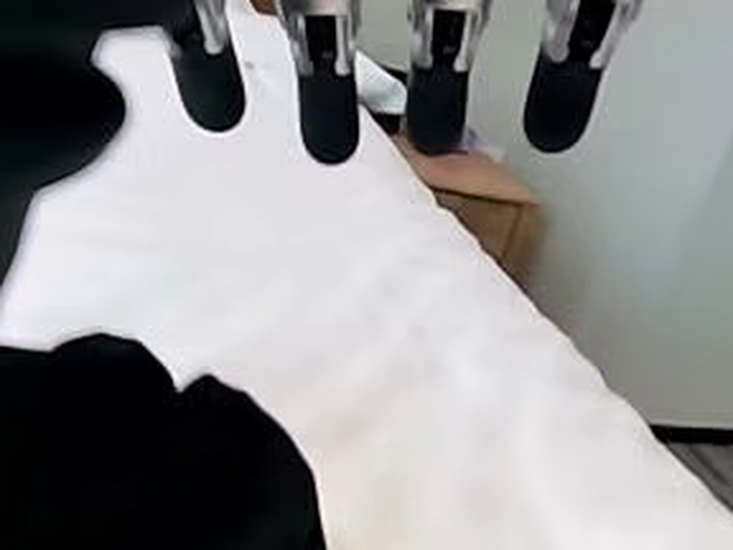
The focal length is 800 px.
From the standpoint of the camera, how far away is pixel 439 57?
0.512ft

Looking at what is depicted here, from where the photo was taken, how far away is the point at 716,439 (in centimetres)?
143.2

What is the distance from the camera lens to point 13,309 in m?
0.317

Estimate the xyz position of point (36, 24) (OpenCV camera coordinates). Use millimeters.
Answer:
(-23, -17, 55)

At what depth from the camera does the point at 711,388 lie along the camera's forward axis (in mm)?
1373

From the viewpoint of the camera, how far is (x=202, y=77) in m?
0.158

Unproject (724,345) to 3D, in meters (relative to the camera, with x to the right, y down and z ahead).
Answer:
(0.592, 0.116, 1.335)

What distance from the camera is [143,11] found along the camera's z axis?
0.062 meters

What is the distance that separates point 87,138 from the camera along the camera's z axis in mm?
68

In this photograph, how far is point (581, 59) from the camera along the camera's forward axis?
0.154 meters

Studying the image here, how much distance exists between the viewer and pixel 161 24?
65 mm
